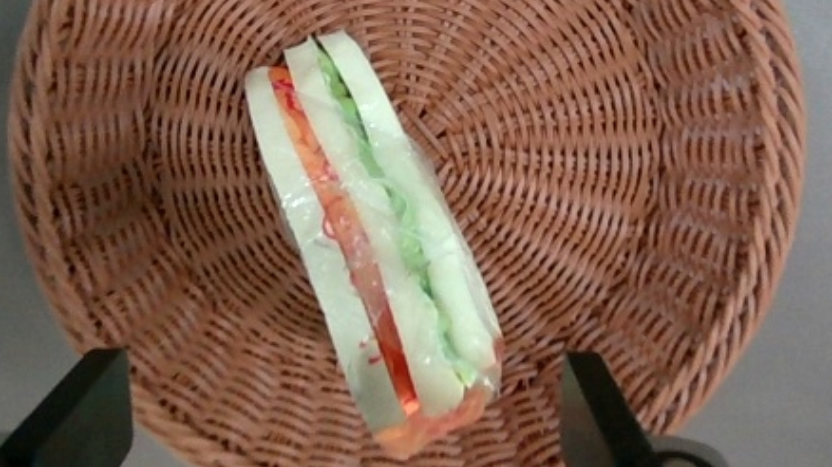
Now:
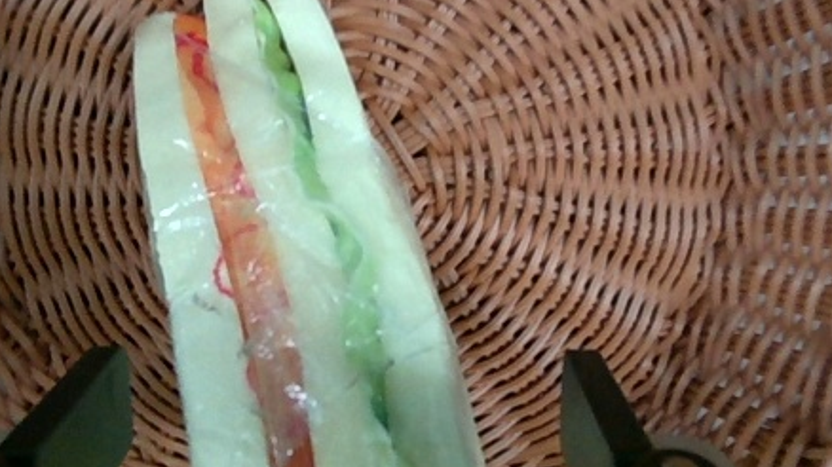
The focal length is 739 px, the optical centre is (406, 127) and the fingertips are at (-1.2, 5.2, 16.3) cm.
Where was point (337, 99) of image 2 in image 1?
[380, 112]
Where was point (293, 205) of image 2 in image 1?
[362, 182]
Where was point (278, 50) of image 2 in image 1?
[338, 83]
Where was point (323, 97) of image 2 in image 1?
[371, 112]
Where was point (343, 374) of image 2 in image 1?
[403, 271]
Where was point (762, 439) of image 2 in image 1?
[694, 295]
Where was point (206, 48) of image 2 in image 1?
[292, 89]
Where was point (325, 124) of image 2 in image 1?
[375, 129]
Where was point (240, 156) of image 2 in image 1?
[326, 156]
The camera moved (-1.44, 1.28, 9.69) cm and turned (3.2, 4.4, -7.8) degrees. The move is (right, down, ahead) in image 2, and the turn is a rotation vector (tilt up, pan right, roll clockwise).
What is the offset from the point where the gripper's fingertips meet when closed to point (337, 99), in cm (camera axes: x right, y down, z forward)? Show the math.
Match in image 1: (380, 112)
Lens distortion: small
With the camera's turn undone = (380, 112) rotated by (-3.2, -4.4, 7.8) degrees = (323, 146)
Parallax in y = 146 - 99 = 47 px
Pixels from centre = 146 - 127 = 19 px
Depth = (focal length · move down - pixels from centre · move ahead) / parallax = (739 · 1.28 - 19 · 9.69) / 47 = (945.92 - 184.11) / 47 = 761.81 / 47 = 16.2 cm
Right of the camera = (x - centre x) · depth / focal length = (337 - 406) · 16.2 / 739 = -1.5 cm
Down from the camera = (y - centre y) · depth / focal length = (99 - 127) · 16.2 / 739 = -0.6 cm
From the fingertips = (right, down, depth) - fingertips = (-1.5, -0.6, 16.2) - (-1.2, 5.2, 16.3) = (-0.3, -5.8, -0.1) cm
Between the fingers? no
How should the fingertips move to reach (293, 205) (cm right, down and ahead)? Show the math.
Match in image 1: (362, 182)
Lens distortion: small
With the camera's turn undone = (362, 182) rotated by (-3.2, -4.4, 7.8) degrees = (294, 214)
Parallax in y = 214 - 205 = 9 px, too small to triangulate
Estimated depth ≈ 15.0 cm
Right of the camera = (x - centre x) · depth / focal length = (293 - 406) · 15.0 / 739 = -2.3 cm
Down from the camera = (y - centre y) · depth / focal length = (205 - 127) · 15.0 / 739 = 1.6 cm
From the fingertips = (right, down, depth) - fingertips = (-2.3, 1.6, 15.0) - (-1.2, 5.2, 16.3) = (-1.1, -3.6, -1.3) cm
Between the fingers? no
